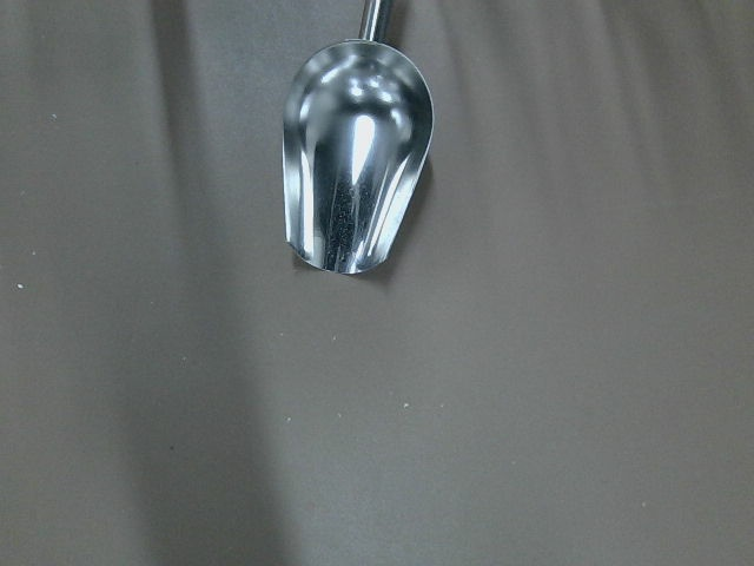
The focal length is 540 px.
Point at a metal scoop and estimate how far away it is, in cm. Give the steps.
Pixel: (357, 120)
Opposite edges: (358, 39), (358, 271)
Size in pixels = 271 - 39 = 232 px
Physical size ≈ 14.9 cm
Distance = focal length × physical size / size in pixels = 540 × 14.9 / 232 = 34.7 cm
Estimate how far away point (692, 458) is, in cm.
38.8
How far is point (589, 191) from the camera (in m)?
0.397
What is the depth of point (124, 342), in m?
0.368
